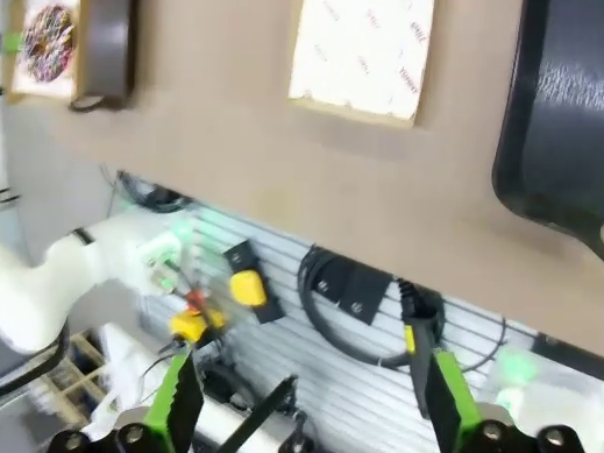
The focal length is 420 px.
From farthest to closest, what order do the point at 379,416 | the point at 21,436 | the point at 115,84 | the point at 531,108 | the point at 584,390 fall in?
the point at 21,436 → the point at 379,416 → the point at 115,84 → the point at 584,390 → the point at 531,108

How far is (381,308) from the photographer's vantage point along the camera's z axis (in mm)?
605

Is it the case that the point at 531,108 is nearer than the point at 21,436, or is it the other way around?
the point at 531,108

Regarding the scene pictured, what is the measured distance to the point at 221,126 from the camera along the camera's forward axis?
0.484 meters

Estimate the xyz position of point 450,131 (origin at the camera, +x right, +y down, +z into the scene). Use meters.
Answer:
(0.127, -0.082, 0.340)

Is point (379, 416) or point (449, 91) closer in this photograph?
point (449, 91)

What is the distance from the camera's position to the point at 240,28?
425 mm

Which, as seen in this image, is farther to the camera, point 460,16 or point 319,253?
point 319,253

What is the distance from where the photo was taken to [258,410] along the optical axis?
601mm

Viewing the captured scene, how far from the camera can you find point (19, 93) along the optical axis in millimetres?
434

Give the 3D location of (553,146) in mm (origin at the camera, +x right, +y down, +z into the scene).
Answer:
(199, -66, 291)

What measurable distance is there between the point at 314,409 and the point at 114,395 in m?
0.626

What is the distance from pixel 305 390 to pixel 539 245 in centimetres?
56.3

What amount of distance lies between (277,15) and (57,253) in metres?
0.552

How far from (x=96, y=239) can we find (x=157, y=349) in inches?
15.00

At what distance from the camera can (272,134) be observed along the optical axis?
447 mm

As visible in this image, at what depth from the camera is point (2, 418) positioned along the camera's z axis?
2.704 m

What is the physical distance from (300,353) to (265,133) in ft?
1.428

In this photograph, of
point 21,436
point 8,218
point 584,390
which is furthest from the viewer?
point 8,218

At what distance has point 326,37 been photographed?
1.225 feet

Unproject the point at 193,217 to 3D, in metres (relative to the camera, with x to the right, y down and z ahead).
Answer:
(-0.205, -0.019, 0.783)

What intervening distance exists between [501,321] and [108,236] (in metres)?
0.672

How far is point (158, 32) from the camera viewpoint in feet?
1.628
